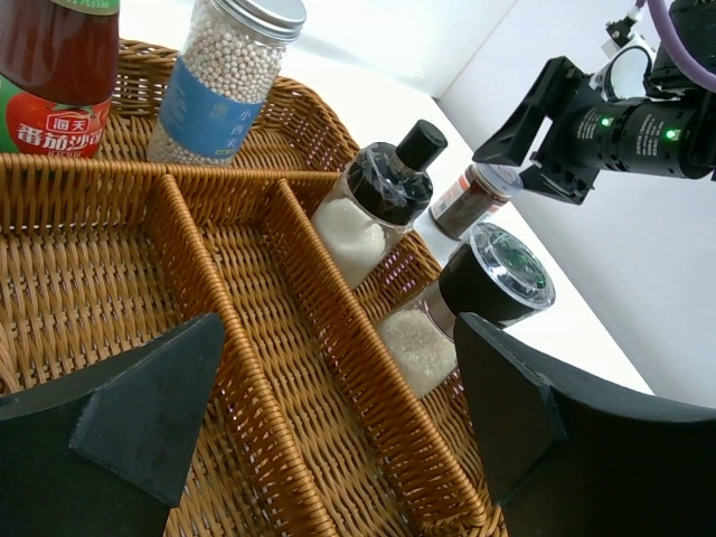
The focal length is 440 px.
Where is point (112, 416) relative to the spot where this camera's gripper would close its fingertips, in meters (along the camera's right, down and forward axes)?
(-0.041, 0.011, -0.066)

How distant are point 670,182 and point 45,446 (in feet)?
2.432

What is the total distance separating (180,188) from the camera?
0.272 metres

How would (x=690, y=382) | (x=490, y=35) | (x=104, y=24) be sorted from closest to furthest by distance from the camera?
1. (x=104, y=24)
2. (x=690, y=382)
3. (x=490, y=35)

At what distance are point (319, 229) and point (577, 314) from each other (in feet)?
1.486

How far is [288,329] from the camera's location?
303mm

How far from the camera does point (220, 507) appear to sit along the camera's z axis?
21.4 centimetres

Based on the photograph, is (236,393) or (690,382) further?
(690,382)

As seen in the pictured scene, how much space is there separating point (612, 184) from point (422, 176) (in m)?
0.512

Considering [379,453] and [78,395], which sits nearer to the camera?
[78,395]

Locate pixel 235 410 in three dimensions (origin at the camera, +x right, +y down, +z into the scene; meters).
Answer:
(-0.060, 0.071, 0.228)

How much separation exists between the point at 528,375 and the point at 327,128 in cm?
35.9

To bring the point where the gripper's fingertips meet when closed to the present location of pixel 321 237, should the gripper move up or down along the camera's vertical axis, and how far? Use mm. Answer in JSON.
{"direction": "up", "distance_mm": 43}

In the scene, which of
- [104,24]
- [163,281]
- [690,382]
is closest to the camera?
[104,24]

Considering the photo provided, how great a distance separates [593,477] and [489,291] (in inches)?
6.95

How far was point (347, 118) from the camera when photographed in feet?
1.865

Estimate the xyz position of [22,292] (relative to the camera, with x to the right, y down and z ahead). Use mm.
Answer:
(-169, 9, 223)

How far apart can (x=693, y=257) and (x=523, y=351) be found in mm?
645

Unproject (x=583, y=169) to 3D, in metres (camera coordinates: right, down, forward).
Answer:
(0.219, -0.099, 0.406)

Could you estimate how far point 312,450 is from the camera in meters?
0.260

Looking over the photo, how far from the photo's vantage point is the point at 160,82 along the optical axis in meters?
0.335

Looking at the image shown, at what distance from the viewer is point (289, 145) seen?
430 mm

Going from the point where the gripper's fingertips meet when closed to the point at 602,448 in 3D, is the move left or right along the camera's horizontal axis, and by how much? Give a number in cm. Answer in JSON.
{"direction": "right", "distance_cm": 4.0}

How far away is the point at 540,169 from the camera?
41.0cm

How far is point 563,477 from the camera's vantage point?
0.236ft

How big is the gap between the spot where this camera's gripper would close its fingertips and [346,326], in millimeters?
136

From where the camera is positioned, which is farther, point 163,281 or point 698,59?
point 698,59
